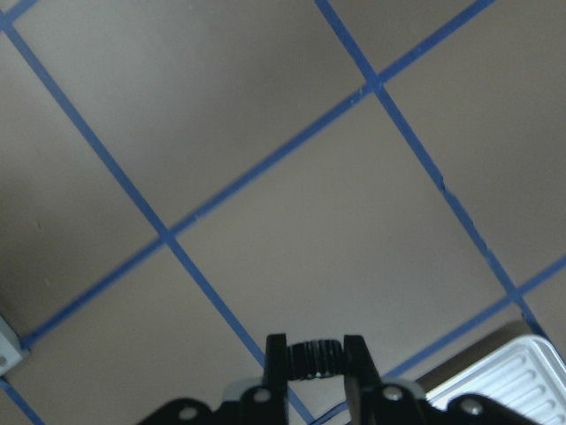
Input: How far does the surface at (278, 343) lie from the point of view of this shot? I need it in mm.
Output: 149 millimeters.
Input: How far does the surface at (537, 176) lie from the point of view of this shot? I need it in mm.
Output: 377 millimeters.
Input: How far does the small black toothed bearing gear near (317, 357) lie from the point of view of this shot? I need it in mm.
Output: 151 millimeters.
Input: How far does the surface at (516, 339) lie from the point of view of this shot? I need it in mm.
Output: 392 millimeters.
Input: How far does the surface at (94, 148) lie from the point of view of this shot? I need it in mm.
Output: 387 millimeters.
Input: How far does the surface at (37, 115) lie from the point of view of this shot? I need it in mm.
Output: 384 millimeters.
